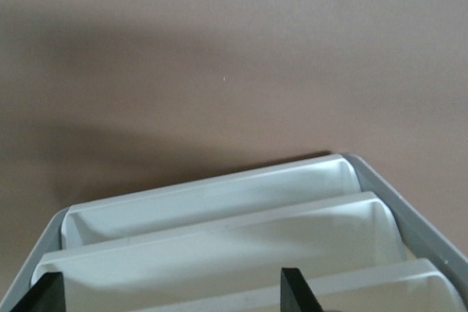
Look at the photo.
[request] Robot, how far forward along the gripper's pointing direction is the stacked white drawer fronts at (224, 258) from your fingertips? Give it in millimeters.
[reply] approx. 102 mm
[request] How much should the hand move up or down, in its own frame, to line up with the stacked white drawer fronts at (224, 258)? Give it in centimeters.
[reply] down by 3 cm
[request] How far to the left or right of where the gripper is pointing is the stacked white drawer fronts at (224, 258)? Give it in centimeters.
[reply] right by 3 cm
